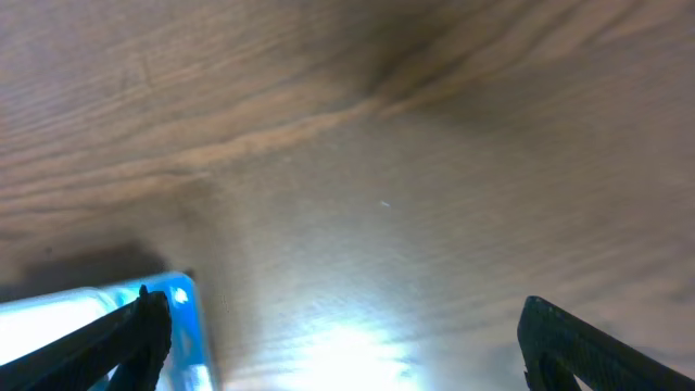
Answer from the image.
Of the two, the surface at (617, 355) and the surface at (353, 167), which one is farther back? surface at (353, 167)
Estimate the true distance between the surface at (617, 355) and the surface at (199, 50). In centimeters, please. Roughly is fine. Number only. 30
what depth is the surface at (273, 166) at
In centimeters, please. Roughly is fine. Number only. 27
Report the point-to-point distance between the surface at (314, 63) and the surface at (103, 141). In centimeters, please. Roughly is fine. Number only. 19
